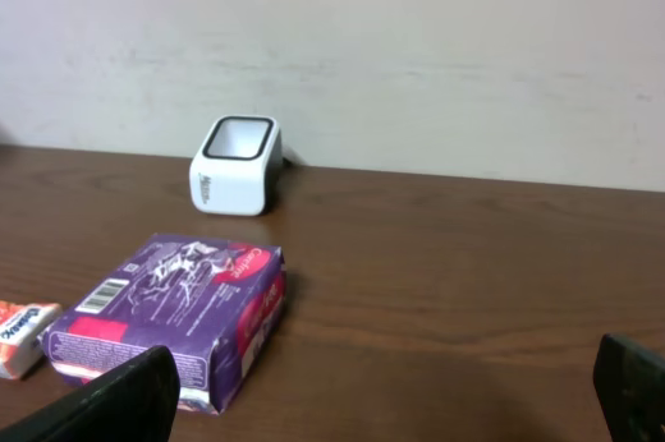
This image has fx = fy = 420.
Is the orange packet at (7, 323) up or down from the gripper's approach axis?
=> down
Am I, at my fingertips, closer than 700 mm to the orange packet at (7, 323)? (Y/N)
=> Y
